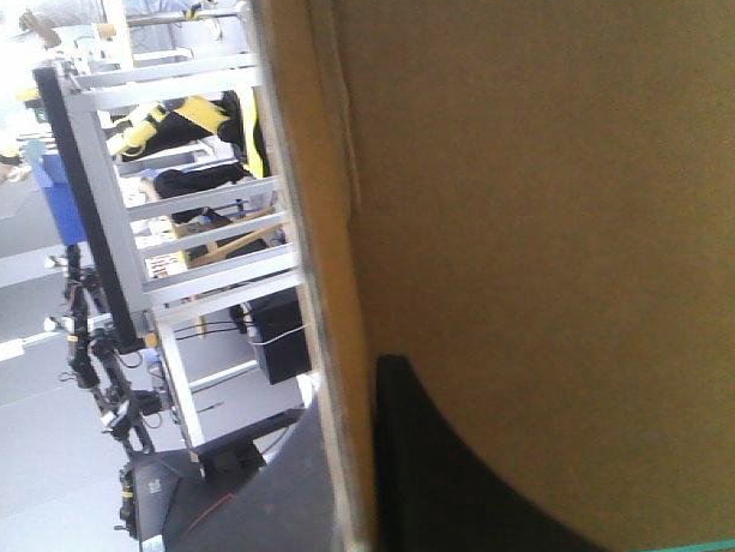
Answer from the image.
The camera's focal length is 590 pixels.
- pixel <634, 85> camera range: 14 cm
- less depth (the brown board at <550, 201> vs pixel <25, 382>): the brown board at <550, 201>
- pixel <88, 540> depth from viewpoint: 264 cm
